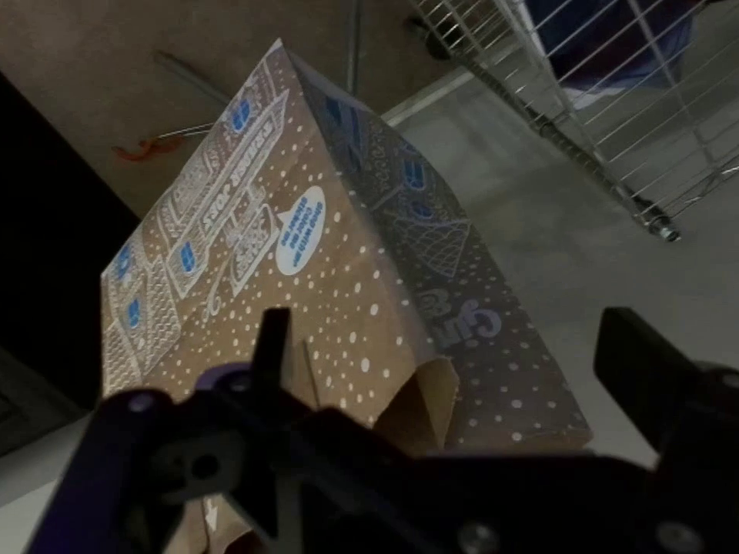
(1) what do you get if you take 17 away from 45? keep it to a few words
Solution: it's 28
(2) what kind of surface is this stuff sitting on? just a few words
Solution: a plain grey floor
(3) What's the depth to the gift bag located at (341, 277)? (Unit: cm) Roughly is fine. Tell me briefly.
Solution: 28 cm from the camera.
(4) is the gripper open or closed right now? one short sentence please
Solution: the gripper is open.
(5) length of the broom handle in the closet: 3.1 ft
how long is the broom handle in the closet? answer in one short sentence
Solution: the broom handle is 3.1 ft long.
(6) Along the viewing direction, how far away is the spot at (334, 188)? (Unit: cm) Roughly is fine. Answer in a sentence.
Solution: The spot at (334, 188) sits about 30 cm away.
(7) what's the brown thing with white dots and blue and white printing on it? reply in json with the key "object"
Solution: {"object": "paper bag"}
